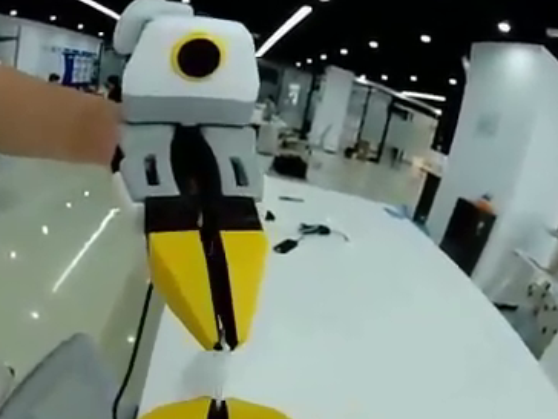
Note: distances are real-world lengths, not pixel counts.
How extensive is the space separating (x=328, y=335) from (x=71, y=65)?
7.39 metres

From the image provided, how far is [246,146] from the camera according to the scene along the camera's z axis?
0.665 feet

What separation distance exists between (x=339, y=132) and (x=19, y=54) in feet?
22.27

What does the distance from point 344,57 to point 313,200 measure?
5.91 metres

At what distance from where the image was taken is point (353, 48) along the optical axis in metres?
5.79

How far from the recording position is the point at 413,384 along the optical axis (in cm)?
58.9

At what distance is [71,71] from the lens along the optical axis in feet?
18.03

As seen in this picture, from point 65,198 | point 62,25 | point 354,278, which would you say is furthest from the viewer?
point 62,25

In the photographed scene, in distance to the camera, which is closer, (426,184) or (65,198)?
(65,198)

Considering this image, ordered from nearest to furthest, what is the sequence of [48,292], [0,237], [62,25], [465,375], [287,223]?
[465,375] → [287,223] → [48,292] → [0,237] → [62,25]

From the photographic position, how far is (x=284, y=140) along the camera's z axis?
626.5cm

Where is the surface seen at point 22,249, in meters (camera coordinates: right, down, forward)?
(-2.188, 0.297, 2.139)

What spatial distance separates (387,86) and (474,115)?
4.13 m

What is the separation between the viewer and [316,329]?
27.22 inches

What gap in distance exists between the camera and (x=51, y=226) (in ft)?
8.54

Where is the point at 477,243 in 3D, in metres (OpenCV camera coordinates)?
(1.774, 0.235, 2.471)

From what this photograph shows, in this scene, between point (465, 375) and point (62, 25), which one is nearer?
point (465, 375)

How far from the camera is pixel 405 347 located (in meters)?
0.70

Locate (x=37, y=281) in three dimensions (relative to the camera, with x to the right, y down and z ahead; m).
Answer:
(-1.774, 0.509, 1.877)

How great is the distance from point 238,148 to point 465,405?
0.74 meters

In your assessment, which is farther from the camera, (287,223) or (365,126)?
(365,126)

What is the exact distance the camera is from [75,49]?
5458 millimetres

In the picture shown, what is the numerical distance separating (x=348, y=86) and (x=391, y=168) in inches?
77.38
